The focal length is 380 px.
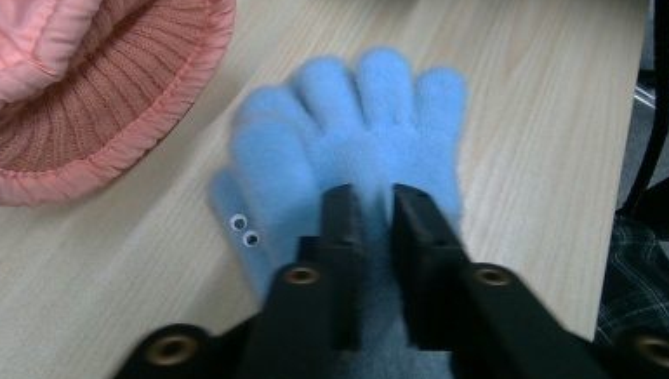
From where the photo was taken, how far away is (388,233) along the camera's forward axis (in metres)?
0.110

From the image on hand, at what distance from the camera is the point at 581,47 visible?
0.633 feet

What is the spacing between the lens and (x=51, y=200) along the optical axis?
0.355 feet

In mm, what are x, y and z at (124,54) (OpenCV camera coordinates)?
(-64, -41, 116)

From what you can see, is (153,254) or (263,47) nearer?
(153,254)

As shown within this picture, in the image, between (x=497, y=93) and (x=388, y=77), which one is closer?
(x=388, y=77)

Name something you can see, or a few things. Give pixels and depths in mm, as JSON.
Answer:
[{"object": "fuzzy light-blue knit glove", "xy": [355, 150], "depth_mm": 125}]

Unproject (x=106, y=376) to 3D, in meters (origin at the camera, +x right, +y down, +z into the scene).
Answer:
(-0.067, 0.055, 0.110)

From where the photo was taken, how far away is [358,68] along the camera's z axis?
15.0 cm

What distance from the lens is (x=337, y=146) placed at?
126mm

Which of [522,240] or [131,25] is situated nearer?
[131,25]

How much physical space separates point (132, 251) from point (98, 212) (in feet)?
0.057

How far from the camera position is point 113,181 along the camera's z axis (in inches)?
5.02

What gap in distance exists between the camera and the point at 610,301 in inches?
9.10

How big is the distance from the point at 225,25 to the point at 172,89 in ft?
0.094

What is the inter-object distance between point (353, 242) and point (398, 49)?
11.9 cm

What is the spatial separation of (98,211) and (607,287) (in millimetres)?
283

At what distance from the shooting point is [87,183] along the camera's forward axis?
0.114 meters
